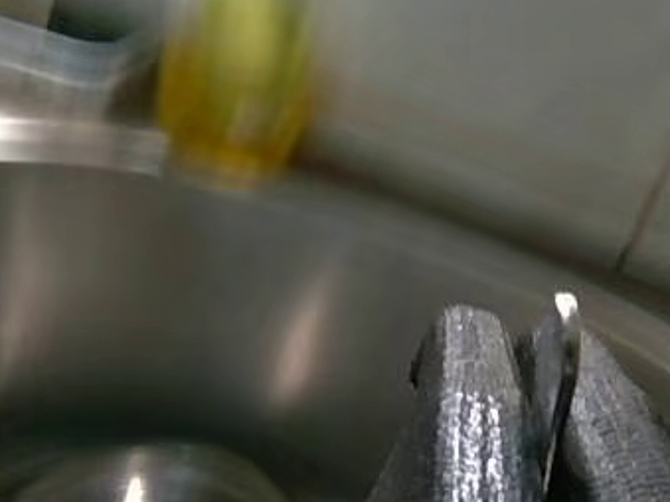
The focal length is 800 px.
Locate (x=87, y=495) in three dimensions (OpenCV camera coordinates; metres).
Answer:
(-0.126, 0.126, 0.427)

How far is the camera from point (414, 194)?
430mm

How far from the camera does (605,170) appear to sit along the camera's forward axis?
422 mm

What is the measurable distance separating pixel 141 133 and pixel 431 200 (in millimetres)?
152

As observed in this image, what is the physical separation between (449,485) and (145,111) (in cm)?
39.5

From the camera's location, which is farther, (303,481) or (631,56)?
(303,481)

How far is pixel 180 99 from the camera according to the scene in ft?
1.354

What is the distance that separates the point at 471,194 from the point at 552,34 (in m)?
0.097

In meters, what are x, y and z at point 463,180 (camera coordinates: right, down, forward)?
(0.073, -0.040, 0.450)

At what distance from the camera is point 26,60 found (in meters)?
0.407

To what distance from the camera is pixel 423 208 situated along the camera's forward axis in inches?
16.54

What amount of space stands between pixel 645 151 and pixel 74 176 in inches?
11.49

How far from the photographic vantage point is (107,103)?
0.425 meters

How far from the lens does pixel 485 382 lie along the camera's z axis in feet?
0.242

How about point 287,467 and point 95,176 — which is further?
point 287,467

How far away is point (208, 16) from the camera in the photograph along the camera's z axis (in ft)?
1.263

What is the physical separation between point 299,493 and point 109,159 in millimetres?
212

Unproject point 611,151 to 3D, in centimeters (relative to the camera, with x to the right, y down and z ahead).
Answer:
(14.8, -5.4, 41.7)

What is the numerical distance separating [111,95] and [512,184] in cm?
21.6

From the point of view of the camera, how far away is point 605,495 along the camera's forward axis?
6.3 cm

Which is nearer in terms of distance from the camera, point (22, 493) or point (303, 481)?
point (22, 493)
